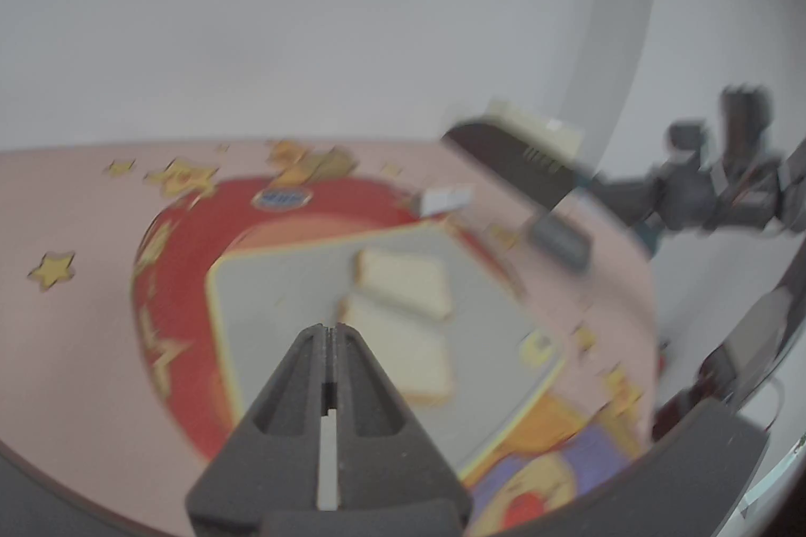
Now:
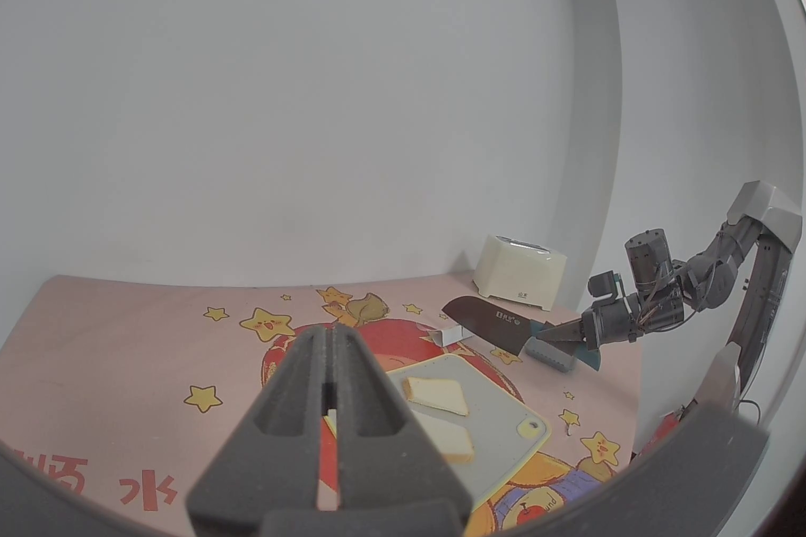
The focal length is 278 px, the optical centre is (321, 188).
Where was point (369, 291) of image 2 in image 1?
[337, 145]
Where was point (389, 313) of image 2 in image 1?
[357, 170]
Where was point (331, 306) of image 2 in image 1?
[279, 159]
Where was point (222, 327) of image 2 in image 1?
[120, 182]
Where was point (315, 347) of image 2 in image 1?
on the gripper
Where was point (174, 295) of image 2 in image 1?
[81, 153]
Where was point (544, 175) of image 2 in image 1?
[561, 52]
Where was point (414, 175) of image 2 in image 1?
[400, 4]
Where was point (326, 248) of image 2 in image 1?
[278, 88]
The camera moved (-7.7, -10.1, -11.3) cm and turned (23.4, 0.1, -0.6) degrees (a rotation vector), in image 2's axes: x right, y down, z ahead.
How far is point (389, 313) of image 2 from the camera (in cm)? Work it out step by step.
Same point in image 1: (357, 170)
Lens distortion: too large to triangulate
Estimated depth ≈ 50.2 cm
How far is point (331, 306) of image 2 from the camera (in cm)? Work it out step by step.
Same point in image 1: (279, 159)
Lens distortion: small
Without the rotation = (279, 159) rotated by (-23.4, -0.1, 0.6) degrees = (276, 275)
Parallax in x = 276 - 331 = -55 px
Pixels from centre = 276 - 321 = -45 px
Depth = (focal length * move right - pixels from centre * move ahead) / parallax = (278 * (-7.7) - (-45) * (-11.3)) / (-55) = (-2140.6 - 508.5) / (-55) = -2649.1 / (-55) = 48.2 cm
